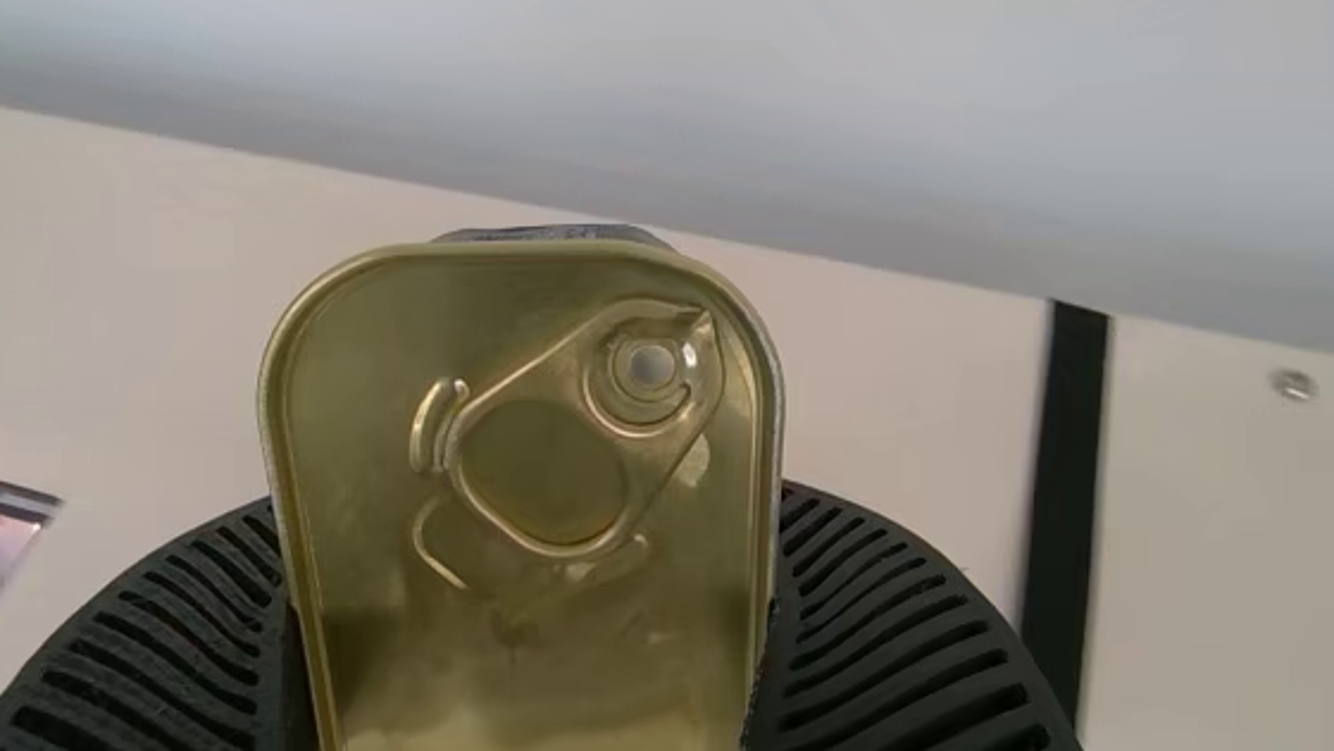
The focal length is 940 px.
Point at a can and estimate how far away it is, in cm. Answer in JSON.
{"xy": [522, 432], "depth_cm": 9.2}
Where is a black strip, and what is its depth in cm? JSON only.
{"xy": [1061, 520], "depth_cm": 33.3}
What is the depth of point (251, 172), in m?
0.462
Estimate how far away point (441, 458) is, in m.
0.092
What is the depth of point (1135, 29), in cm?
32.8
